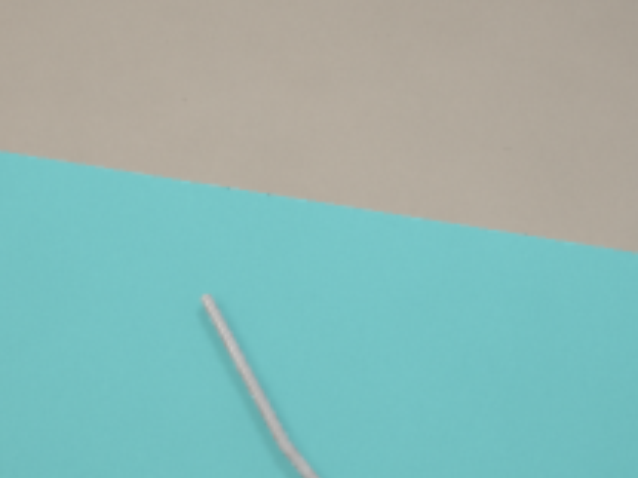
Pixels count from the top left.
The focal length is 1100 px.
Operator: the surface at column 200, row 366 further from lens than the surface at column 486, row 53
Robot: Nope
Operator: I want to know how far the surface at column 161, row 445 is from the camera. Give it in cm.
Robot: The camera is separated from the surface at column 161, row 445 by 33.9 cm.
Operator: Would you say the surface at column 363, row 75 or the surface at column 492, row 283 is farther from the camera?
Robot: Of the surface at column 363, row 75 and the surface at column 492, row 283, the more remote from the camera is the surface at column 363, row 75.
Operator: what is distance between the surface at column 161, row 445 and the surface at column 492, row 283
Give it in cm.
Robot: Taking depth into account, the surface at column 161, row 445 and the surface at column 492, row 283 are 11.9 cm apart.
